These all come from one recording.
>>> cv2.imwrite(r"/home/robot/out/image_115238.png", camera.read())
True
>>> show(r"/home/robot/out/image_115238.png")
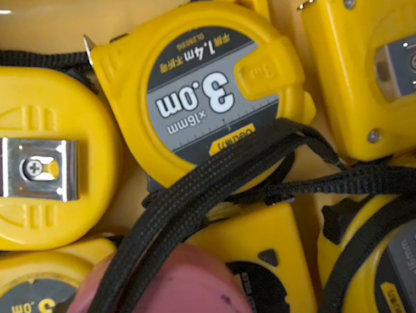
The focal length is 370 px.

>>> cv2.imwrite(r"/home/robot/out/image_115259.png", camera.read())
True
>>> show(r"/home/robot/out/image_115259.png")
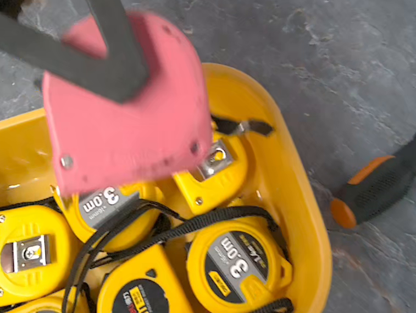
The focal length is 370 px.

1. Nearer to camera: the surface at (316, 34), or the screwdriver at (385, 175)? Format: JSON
{"answer": "screwdriver at (385, 175)"}
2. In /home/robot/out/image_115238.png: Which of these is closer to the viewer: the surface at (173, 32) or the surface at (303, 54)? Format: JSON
{"answer": "surface at (173, 32)"}
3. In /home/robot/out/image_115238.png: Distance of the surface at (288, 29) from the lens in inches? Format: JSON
{"answer_in": 5.6}
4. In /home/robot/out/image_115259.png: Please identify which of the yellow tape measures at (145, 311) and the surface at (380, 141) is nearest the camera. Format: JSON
{"answer": "yellow tape measures at (145, 311)"}
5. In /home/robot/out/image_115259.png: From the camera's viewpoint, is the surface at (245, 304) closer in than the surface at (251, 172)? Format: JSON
{"answer": true}
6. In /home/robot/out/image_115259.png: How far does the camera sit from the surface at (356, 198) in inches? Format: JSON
{"answer_in": 9.9}
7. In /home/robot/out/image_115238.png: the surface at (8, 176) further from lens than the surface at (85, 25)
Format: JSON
{"answer": false}
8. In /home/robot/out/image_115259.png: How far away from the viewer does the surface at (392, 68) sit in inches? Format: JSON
{"answer_in": 12.2}
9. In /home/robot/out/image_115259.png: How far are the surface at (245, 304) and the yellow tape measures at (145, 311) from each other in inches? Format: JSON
{"answer_in": 2.4}
